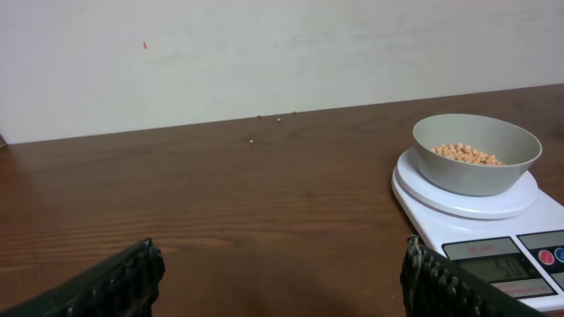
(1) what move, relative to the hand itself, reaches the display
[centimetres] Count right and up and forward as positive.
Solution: [18.1, -11.9, 10.6]
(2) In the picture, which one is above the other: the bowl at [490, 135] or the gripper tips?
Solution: the bowl at [490, 135]
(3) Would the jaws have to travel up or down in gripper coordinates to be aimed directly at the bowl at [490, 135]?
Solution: down
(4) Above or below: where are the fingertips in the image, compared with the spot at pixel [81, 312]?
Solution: above
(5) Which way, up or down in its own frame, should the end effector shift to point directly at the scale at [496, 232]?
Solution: down
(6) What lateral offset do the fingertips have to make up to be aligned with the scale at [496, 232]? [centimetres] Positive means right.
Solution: 20.2
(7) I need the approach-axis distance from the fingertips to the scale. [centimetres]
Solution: 14.1
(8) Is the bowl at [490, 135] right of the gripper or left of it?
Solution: right
